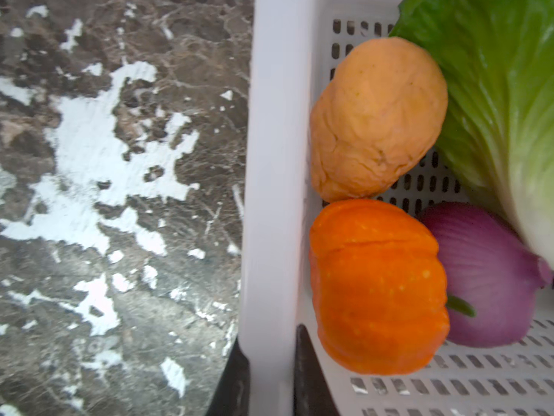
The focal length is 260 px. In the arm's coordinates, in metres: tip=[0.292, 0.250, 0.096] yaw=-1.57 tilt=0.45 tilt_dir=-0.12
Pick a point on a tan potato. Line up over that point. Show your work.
Tan potato: at (378, 113)
Spot straight below the gripper: (266, 341)
Error right in the picture: about 0.039 m
Error up in the picture: about 0.077 m
Picture right, in the arm's axes = (cos(yaw), sin(yaw)) = (cos(-1.57), sin(-1.57)) = (0.001, -1.000)
Picture up, in the arm's axes = (-sin(yaw), cos(yaw)) = (1.000, 0.001)
Move = error right * picture right + error up * picture up = 0.039 * (0.001, -1.000) + 0.077 * (1.000, 0.001) = (0.077, -0.039) m
Target = tip + move = (0.292, 0.250) + (0.077, -0.039) = (0.369, 0.211) m
Distance to move = sqrt(0.077^2 + (-0.039)^2) = 0.086 m
Lined up before the move (within 0.02 m)? 0.086 >= 0.02, so no
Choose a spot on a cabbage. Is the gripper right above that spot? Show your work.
Cabbage: at (527, 36)
Spot straight below the gripper: (266, 341)
Error right in the picture: about 0.080 m
Error up in the picture: about 0.096 m
Picture right, in the arm's axes = (cos(yaw), sin(yaw)) = (cos(-1.57), sin(-1.57)) = (0.001, -1.000)
Picture up, in the arm's axes = (-sin(yaw), cos(yaw)) = (1.000, 0.001)
Move = error right * picture right + error up * picture up = 0.080 * (0.001, -1.000) + 0.096 * (1.000, 0.001) = (0.096, -0.080) m
Target = tip + move = (0.292, 0.250) + (0.096, -0.080) = (0.388, 0.170) m
Distance to move = sqrt(0.096^2 + (-0.080)^2) = 0.125 m
Lined up (within 0.02 m)? 0.125 >= 0.02, so no
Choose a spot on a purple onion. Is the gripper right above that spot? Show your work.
Purple onion: at (497, 274)
Spot straight below the gripper: (266, 341)
Error right in the picture: about 0.098 m
Error up in the picture: about 0.018 m
Picture right, in the arm's axes = (cos(yaw), sin(yaw)) = (cos(-1.57), sin(-1.57)) = (0.001, -1.000)
Picture up, in the arm's axes = (-sin(yaw), cos(yaw)) = (1.000, 0.001)
Move = error right * picture right + error up * picture up = 0.098 * (0.001, -1.000) + 0.018 * (1.000, 0.001) = (0.018, -0.098) m
Target = tip + move = (0.292, 0.250) + (0.018, -0.098) = (0.310, 0.152) m
Distance to move = sqrt(0.018^2 + (-0.098)^2) = 0.100 m
Lined up (within 0.02 m)? 0.100 >= 0.02, so no
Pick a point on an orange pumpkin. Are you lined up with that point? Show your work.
Orange pumpkin: at (378, 274)
Spot straight below the gripper: (266, 341)
Error right in the picture: about 0.037 m
Error up in the picture: about 0.025 m
Picture right, in the arm's axes = (cos(yaw), sin(yaw)) = (cos(-1.57), sin(-1.57)) = (0.001, -1.000)
Picture up, in the arm's axes = (-sin(yaw), cos(yaw)) = (1.000, 0.001)
Move = error right * picture right + error up * picture up = 0.037 * (0.001, -1.000) + 0.025 * (1.000, 0.001) = (0.025, -0.037) m
Target = tip + move = (0.292, 0.250) + (0.025, -0.037) = (0.317, 0.213) m
Distance to move = sqrt(0.025^2 + (-0.037)^2) = 0.045 m
Lined up (within 0.02 m)? 0.045 >= 0.02, so no
